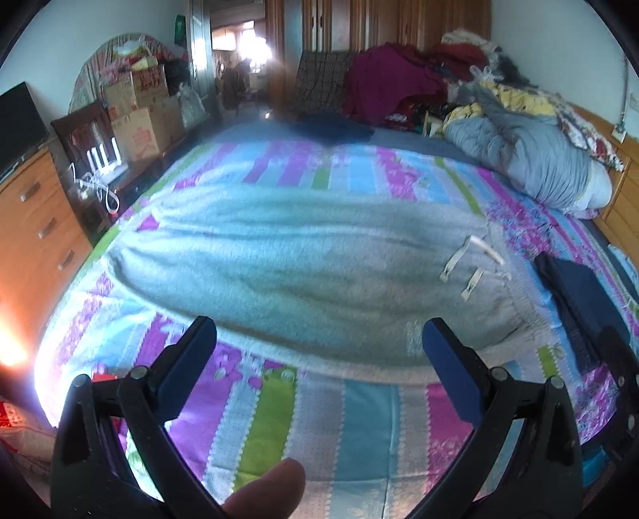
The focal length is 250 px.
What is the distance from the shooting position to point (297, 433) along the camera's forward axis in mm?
209

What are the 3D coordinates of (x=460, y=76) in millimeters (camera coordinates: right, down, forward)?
(853, -1060, 969)

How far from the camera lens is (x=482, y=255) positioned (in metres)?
0.415

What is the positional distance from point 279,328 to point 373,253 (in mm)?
204

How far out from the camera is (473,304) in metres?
0.332

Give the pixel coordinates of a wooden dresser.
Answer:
(36,223)

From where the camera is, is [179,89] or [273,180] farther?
[179,89]

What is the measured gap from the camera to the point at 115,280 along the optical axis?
13.73 inches

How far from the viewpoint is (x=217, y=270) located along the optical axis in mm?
382

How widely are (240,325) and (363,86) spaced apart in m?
1.542

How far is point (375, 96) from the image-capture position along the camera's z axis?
1.248 metres

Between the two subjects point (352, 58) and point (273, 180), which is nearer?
point (273, 180)

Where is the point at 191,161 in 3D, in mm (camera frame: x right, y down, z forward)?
(-440, -338, 750)

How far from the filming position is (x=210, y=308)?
32.7 centimetres

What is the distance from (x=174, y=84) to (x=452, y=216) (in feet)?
6.781

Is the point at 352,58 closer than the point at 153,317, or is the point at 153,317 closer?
the point at 153,317

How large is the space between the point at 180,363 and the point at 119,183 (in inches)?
54.73

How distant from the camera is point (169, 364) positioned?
68mm
